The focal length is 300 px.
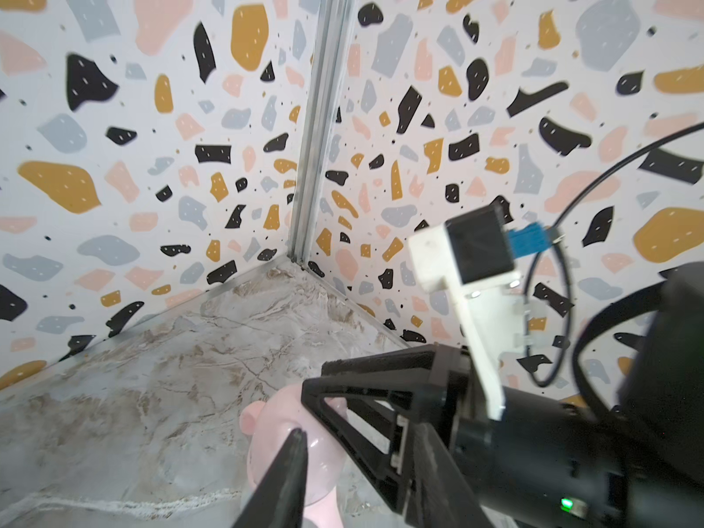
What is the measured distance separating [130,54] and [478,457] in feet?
1.328

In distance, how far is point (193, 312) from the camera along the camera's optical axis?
445 millimetres

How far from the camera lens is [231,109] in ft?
1.299

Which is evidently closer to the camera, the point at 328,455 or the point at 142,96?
the point at 328,455

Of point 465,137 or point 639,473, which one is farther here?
point 465,137

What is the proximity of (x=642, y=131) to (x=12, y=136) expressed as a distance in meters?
0.597

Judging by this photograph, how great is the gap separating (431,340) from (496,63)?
0.418m

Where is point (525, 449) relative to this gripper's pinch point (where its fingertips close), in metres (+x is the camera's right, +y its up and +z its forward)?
(0.073, -0.021, 0.030)

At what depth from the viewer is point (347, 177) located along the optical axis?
0.533 m

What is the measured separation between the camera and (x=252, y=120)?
429mm

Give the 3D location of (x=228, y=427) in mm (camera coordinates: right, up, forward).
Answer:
(-142, -176, 335)

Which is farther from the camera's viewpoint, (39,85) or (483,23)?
(483,23)

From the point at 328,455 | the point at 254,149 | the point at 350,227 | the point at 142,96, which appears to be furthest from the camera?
the point at 350,227

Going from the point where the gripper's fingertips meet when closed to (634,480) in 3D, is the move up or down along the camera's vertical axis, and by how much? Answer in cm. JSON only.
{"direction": "down", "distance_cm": 2.3}

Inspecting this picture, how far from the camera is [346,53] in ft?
1.480

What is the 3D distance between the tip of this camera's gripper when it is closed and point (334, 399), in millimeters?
93

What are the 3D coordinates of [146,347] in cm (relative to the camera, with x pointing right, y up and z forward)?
(-26.8, -10.3, 38.4)

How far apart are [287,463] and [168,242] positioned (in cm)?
41.4

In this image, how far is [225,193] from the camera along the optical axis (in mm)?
446

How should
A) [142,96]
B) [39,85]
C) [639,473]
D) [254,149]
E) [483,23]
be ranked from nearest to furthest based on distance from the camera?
[639,473]
[39,85]
[142,96]
[483,23]
[254,149]

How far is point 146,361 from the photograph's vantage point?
370 mm

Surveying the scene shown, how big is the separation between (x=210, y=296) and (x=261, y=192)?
180mm

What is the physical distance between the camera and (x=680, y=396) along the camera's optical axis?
0.096 meters

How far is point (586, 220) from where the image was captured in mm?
370

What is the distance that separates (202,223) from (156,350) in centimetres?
17.3

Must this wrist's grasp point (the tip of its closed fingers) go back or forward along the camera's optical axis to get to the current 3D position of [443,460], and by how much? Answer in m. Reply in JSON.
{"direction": "back", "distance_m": 0.020}

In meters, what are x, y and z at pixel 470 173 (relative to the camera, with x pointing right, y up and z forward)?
(0.170, 0.121, 0.426)
